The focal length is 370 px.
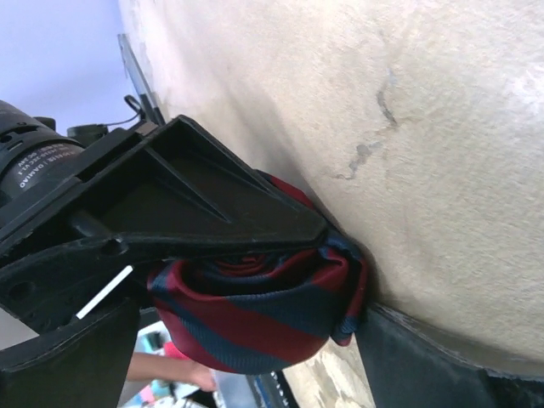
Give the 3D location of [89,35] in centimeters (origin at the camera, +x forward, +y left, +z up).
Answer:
(69.4, 35.4, 32.8)

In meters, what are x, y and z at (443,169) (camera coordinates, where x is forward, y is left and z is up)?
(0.097, -0.044, 0.009)

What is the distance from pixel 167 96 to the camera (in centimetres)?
44.3

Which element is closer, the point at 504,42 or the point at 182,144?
the point at 504,42

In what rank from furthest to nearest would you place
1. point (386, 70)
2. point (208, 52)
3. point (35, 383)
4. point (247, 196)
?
1. point (208, 52)
2. point (247, 196)
3. point (386, 70)
4. point (35, 383)

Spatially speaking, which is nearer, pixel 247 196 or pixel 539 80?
pixel 539 80

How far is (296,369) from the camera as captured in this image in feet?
0.877

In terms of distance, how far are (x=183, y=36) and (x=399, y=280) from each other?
0.265 metres

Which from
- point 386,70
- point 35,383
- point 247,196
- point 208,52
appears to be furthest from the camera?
point 208,52

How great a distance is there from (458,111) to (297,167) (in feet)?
0.298

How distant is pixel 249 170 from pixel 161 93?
0.380 m

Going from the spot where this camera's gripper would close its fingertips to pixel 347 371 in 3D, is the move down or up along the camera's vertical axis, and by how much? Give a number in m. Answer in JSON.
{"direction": "down", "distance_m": 0.046}

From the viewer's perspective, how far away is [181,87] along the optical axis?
358mm

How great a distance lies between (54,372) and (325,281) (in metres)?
0.087

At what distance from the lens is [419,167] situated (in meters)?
0.105

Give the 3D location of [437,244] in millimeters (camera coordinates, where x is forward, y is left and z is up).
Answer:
(106, -46, -11)

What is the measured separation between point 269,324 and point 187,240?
4.1 cm

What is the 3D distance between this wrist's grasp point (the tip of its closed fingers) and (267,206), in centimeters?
3.8

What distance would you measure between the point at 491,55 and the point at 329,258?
0.271ft

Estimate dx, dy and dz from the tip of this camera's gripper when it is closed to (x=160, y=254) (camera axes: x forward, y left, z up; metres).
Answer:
(-0.015, 0.029, 0.020)

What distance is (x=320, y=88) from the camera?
0.138 metres

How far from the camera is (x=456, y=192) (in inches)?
3.76

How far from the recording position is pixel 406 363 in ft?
0.304

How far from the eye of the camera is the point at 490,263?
9.2 cm

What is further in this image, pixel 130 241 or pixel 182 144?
pixel 182 144

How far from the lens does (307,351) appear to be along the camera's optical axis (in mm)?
139

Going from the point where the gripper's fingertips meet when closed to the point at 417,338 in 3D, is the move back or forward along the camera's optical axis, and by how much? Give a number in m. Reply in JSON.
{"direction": "back", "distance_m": 0.045}
